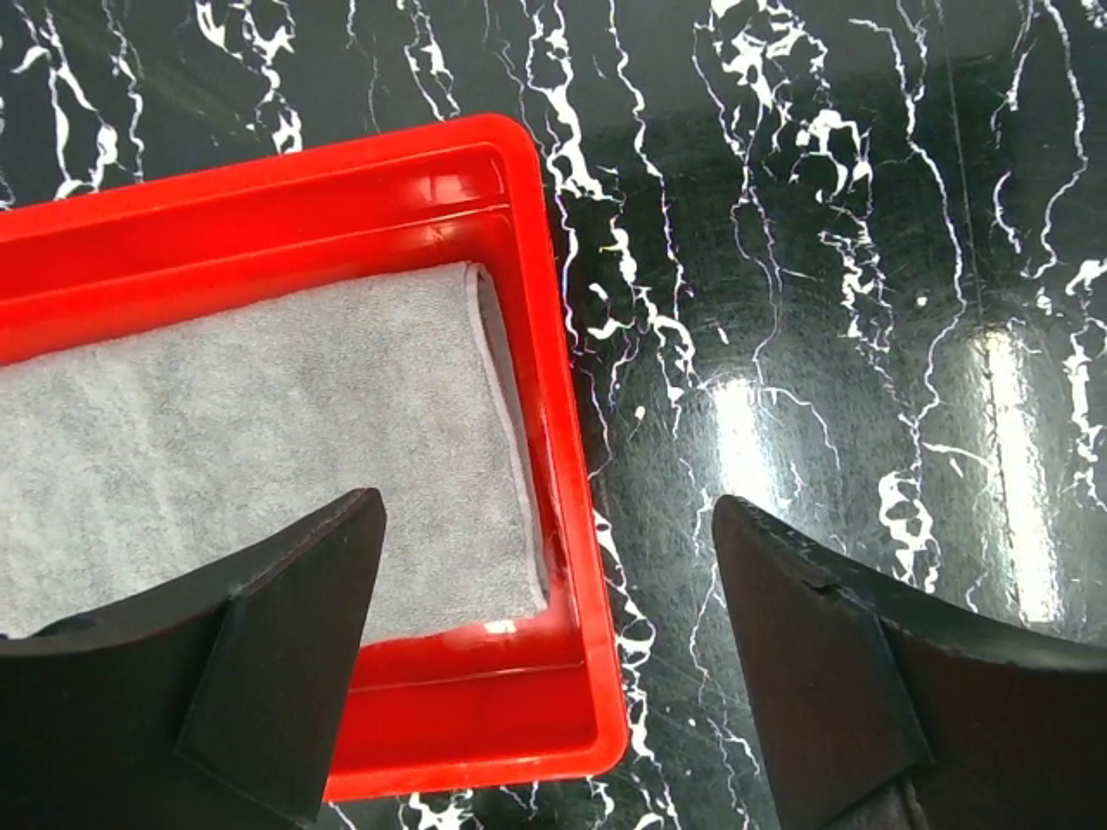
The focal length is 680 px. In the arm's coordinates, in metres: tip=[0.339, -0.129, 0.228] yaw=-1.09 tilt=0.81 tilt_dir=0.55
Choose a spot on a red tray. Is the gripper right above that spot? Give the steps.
Red tray: pixel (512, 701)
Where the gripper would land: (574, 447)
Gap right in the image ≈ -0.033 m
Gap up in the image ≈ -0.136 m
Image right, in the arm's axes = (cos(yaw), sin(yaw)) = (cos(-1.09), sin(-1.09)) = (0.462, -0.887)
Image up, in the arm's axes = (-sin(yaw), cos(yaw)) = (0.887, 0.462)
Move = gap right * image right + gap up * image up = -0.033 * (0.462, -0.887) + (-0.136) * (0.887, 0.462) = (-0.136, -0.034) m
New position = tip + move = (0.339, -0.129) + (-0.136, -0.034) = (0.203, -0.163) m
Distance to move = sqrt((-0.136)^2 + (-0.034)^2) = 0.140 m
Lined up (within 0.02 m)? 0.140 >= 0.02, so no
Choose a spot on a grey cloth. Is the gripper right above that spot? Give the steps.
Grey cloth: pixel (163, 448)
Where the gripper would land: (574, 447)
Gap right in the image ≈ -0.221 m
Gap up in the image ≈ -0.010 m
Image right, in the arm's axes = (cos(yaw), sin(yaw)) = (cos(-1.09), sin(-1.09)) = (0.462, -0.887)
Image up, in the arm's axes = (-sin(yaw), cos(yaw)) = (0.887, 0.462)
Move = gap right * image right + gap up * image up = -0.221 * (0.462, -0.887) + (-0.010) * (0.887, 0.462) = (-0.111, 0.191) m
New position = tip + move = (0.339, -0.129) + (-0.111, 0.191) = (0.228, 0.062) m
Distance to move = sqrt((-0.111)^2 + 0.191^2) = 0.221 m
Lined up (within 0.02 m)? 0.221 >= 0.02, so no
